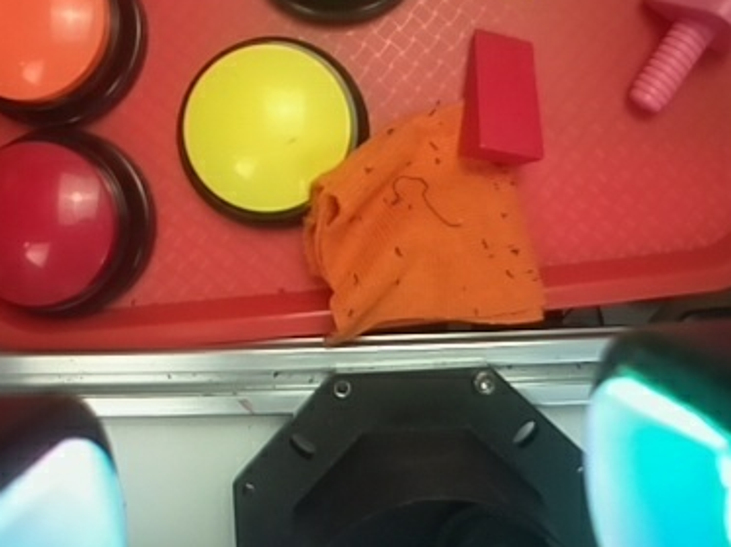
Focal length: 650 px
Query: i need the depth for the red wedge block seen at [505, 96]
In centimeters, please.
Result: approximately 28.4 cm
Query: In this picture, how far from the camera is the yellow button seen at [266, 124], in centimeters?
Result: approximately 26.7 cm
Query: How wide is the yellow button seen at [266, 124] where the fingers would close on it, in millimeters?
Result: approximately 67 mm
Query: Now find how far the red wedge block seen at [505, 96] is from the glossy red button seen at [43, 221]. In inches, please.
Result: approximately 8.0 in
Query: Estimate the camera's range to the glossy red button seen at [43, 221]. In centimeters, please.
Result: approximately 26.2 cm
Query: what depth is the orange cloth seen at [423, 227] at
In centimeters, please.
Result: approximately 27.3 cm
